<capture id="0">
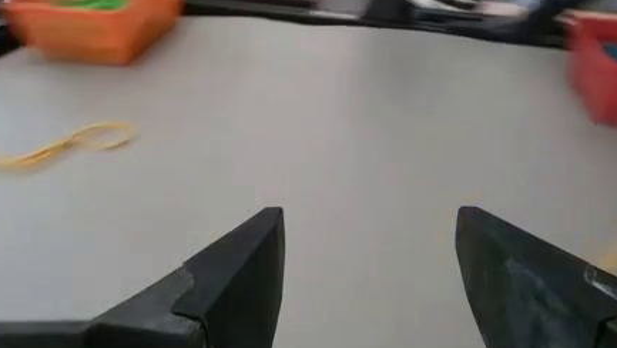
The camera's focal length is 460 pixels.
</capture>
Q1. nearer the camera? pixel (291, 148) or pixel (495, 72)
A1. pixel (291, 148)

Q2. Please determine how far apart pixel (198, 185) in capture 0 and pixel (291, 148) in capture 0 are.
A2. roughly 2.8 in

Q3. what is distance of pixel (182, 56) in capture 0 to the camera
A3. roughly 18.0 in

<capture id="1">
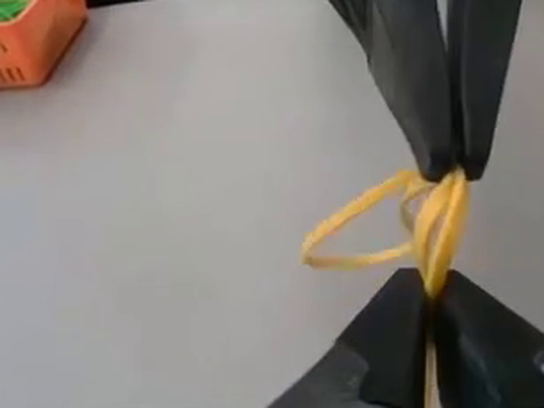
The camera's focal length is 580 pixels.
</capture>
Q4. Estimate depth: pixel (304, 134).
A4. roughly 14.7 in

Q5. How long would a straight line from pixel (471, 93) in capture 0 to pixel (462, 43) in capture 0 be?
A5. roughly 4.6 in

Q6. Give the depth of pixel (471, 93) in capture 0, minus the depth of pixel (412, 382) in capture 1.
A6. 13.4 in

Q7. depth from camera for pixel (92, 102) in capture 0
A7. roughly 15.2 in

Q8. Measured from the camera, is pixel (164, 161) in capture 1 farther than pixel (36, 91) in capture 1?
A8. no

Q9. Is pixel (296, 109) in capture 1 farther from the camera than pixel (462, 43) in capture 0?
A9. no

